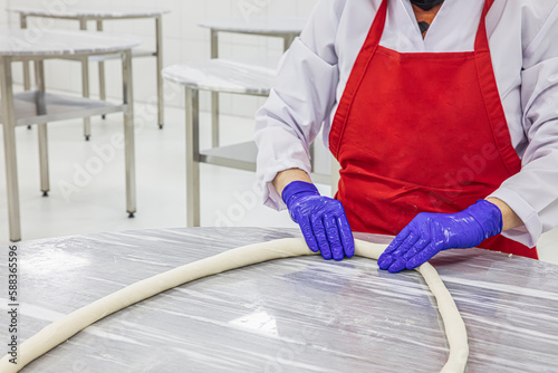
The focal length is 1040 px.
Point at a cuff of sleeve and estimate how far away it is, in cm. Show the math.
Pixel: (525, 217)
Opposite edges: (502, 188), (535, 245)
Size in pixels = √((535 − 502)² + (245 − 188)²) = 66 px
True size ≈ 9.8 cm
Depth = focal length × true size ÷ size in pixels = 1040 × 9.8 ÷ 66 = 154.4 cm
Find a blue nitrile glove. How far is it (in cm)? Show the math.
Pixel: (441, 235)
Opposite edges: (378, 259), (501, 212)
Size in pixels = √((501 − 378)² + (259 − 212)²) = 132 px
True size ≈ 19.2 cm
Depth = focal length × true size ÷ size in pixels = 1040 × 19.2 ÷ 132 = 151.3 cm
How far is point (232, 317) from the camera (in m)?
1.394
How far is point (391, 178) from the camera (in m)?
1.663
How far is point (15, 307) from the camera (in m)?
1.406
